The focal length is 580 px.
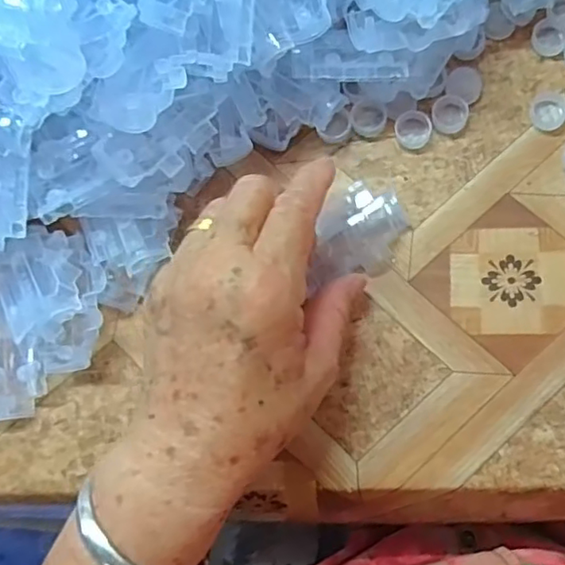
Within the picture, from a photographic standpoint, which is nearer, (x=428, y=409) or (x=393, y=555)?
(x=428, y=409)

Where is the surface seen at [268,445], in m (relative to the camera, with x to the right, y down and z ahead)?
(-0.004, 0.066, 0.240)

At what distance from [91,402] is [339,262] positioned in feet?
0.489

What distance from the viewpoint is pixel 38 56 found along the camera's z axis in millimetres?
255

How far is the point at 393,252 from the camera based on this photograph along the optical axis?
309 mm

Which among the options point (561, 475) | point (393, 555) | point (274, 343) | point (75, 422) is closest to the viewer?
point (274, 343)

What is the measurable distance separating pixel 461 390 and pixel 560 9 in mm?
231

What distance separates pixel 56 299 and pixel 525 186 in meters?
0.248

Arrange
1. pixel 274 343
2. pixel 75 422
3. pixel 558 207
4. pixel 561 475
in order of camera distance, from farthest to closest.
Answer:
pixel 75 422, pixel 558 207, pixel 561 475, pixel 274 343

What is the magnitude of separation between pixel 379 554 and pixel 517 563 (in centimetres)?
9.6

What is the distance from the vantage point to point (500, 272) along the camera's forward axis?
0.969 feet

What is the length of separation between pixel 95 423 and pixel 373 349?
0.149m

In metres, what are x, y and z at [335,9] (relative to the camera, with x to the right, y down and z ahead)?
(0.028, -0.141, 0.295)

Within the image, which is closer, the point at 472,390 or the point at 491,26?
the point at 472,390

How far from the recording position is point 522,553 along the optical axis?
0.313 m

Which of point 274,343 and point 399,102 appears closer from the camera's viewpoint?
point 274,343

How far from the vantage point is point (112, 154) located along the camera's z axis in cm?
27.7

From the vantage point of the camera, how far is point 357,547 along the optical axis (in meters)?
0.383

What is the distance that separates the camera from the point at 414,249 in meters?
0.307

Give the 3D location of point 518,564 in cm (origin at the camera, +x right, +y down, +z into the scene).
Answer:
(12.6, 15.0, 29.7)

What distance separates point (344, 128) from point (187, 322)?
0.153 m

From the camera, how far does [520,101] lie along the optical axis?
0.313 m

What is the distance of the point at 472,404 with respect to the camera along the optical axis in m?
0.284
